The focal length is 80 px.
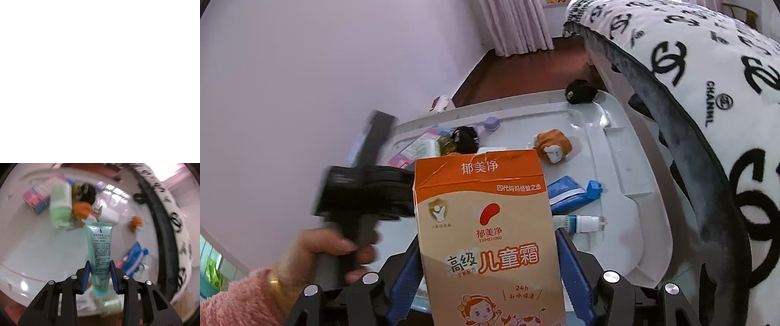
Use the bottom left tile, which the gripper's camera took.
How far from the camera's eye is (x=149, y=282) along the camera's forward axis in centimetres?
6.0

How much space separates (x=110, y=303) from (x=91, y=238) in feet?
0.586

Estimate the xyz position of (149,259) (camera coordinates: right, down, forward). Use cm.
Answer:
(19.1, 5.8, 25.4)

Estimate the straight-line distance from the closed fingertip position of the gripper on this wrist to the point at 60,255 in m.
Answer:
0.082

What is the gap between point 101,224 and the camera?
0.305 feet

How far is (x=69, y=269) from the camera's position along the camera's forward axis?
0.462 ft

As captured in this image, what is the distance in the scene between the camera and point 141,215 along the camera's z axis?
11.73 inches

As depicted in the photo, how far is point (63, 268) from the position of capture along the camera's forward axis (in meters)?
0.136

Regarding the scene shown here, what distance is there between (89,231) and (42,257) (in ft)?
0.379

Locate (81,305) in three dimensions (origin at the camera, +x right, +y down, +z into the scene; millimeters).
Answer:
(-42, 138, 131)

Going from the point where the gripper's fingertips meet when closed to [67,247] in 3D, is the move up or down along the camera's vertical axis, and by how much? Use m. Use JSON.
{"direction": "up", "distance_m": 0.029}

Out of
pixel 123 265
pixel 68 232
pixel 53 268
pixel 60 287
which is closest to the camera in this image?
pixel 60 287

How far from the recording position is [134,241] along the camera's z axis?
0.772 ft

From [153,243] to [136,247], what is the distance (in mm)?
159

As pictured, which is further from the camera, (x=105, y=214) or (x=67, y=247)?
(x=105, y=214)

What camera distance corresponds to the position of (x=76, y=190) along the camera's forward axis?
0.158 meters

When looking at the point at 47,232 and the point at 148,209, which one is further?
the point at 148,209

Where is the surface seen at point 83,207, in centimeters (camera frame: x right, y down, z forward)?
(-3.3, -7.2, 13.7)

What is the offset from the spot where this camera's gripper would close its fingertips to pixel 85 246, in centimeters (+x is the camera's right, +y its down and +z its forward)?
(-3.2, -3.1, 3.5)

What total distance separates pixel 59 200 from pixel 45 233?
0.248ft

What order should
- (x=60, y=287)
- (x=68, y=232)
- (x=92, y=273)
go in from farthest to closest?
(x=68, y=232)
(x=92, y=273)
(x=60, y=287)

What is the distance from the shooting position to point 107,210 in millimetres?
176

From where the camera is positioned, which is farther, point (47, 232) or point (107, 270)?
point (47, 232)

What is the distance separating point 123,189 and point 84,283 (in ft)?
1.305

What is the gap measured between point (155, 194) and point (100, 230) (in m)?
0.498

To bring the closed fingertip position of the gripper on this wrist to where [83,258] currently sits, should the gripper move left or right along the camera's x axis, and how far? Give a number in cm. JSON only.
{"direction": "left", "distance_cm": 3.6}

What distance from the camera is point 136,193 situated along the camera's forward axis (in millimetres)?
286
